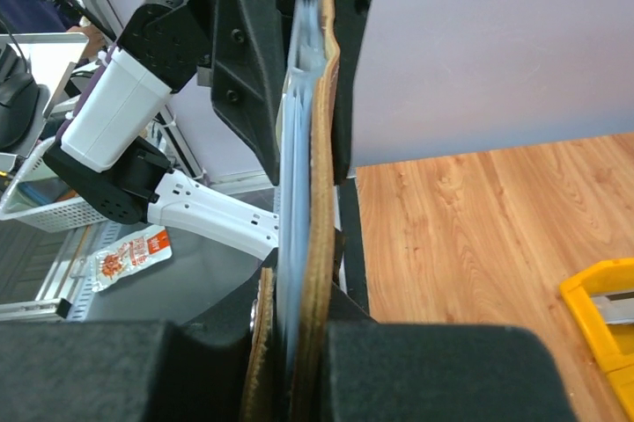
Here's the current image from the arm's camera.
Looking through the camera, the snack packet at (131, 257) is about 72.7 cm away.
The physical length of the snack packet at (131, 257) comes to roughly 16.9 cm.
